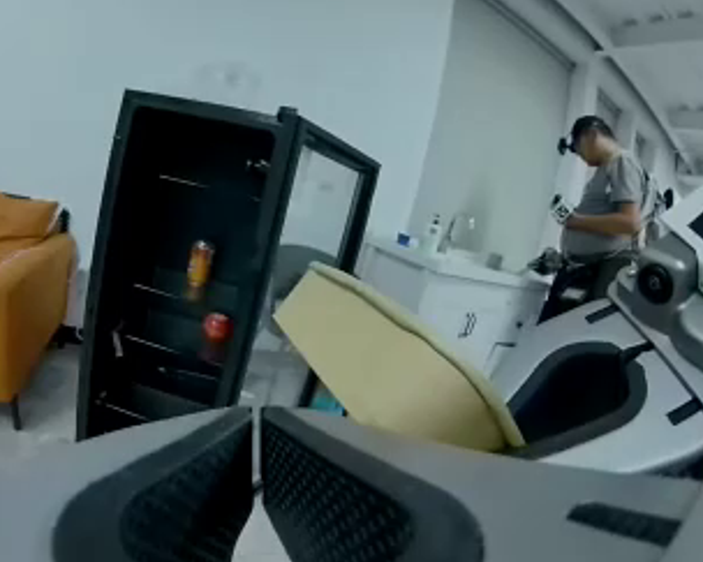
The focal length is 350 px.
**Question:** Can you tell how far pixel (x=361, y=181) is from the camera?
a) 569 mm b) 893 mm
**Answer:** b)

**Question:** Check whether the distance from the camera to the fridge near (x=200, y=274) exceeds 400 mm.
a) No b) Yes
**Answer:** b)

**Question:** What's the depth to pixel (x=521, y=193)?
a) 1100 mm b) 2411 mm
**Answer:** b)

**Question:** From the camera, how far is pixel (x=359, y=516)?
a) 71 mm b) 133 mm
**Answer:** a)

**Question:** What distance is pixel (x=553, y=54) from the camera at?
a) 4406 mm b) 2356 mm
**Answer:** b)

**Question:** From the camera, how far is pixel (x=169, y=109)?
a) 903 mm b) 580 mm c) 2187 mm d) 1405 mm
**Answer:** b)

